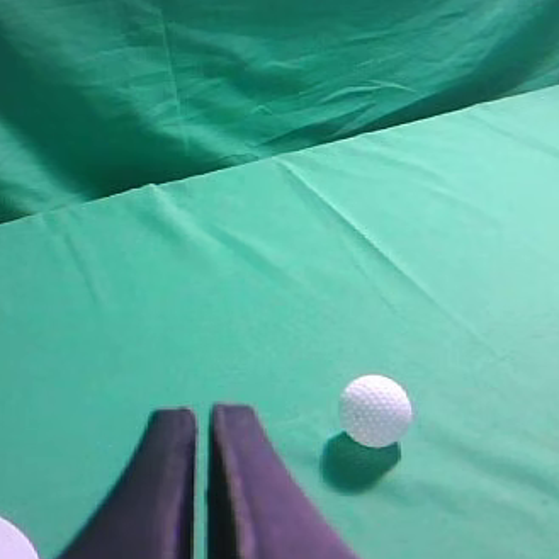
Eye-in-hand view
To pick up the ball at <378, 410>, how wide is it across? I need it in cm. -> 3.9 centimeters
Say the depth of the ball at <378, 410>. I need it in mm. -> 461 millimeters
